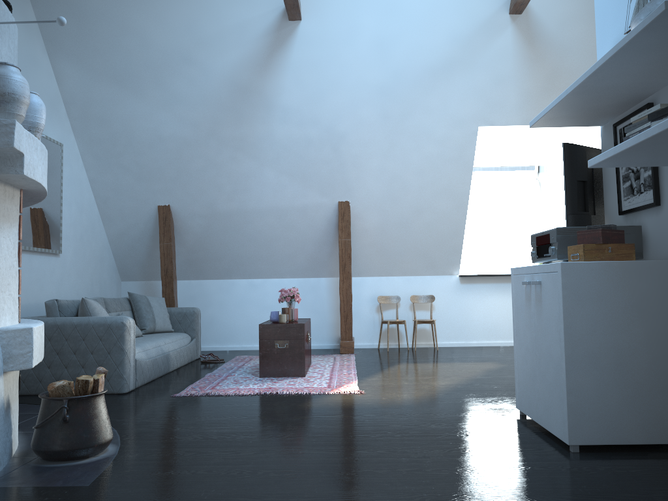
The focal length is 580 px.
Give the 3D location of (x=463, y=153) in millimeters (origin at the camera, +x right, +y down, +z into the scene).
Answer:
(1495, -1118, 6678)

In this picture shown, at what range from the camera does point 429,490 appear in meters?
2.32

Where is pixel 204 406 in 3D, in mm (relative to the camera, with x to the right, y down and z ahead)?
(-912, 1096, 4074)

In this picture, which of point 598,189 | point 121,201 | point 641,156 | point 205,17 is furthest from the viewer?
point 121,201

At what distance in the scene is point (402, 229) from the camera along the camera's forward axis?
732 centimetres

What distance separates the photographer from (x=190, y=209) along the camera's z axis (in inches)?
282

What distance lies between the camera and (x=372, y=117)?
6412 millimetres

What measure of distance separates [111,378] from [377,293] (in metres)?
3.98

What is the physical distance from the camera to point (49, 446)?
2.78 meters

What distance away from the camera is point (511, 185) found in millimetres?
13741

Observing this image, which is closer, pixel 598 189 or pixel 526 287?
pixel 526 287

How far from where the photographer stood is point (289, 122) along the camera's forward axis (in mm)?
6460

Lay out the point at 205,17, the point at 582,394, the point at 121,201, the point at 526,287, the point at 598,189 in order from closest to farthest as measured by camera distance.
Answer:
1. the point at 582,394
2. the point at 526,287
3. the point at 598,189
4. the point at 205,17
5. the point at 121,201

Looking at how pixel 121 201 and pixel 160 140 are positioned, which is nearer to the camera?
pixel 160 140

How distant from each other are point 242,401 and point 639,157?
301 cm

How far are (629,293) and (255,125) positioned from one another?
15.2 ft

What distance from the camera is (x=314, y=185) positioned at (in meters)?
6.94

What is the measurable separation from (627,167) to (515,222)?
841 inches

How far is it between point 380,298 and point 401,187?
1.56 meters

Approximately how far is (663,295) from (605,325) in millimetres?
323

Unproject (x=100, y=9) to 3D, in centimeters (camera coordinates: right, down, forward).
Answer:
(-231, -239, 574)

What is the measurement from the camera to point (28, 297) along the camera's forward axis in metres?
5.56

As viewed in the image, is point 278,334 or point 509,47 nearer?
point 278,334
